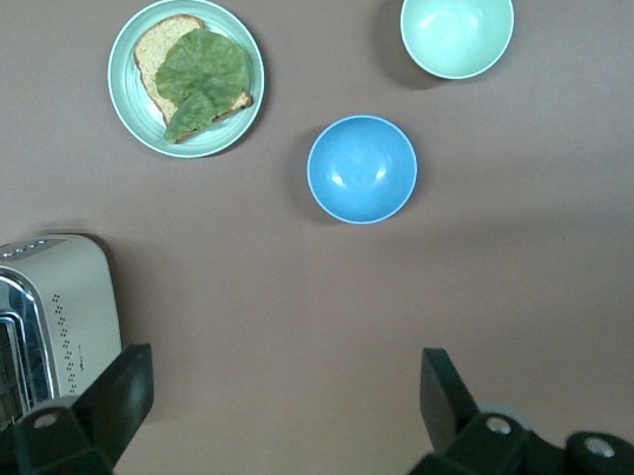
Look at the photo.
How far ahead of the fingertips, along the gripper's axis, is the toaster in millimeters? Leave out the unit. Answer: 289
Please report the left/right offset of the toaster from the gripper. I need it in millimeters. Leave out the unit. Positive means right. Answer: -285
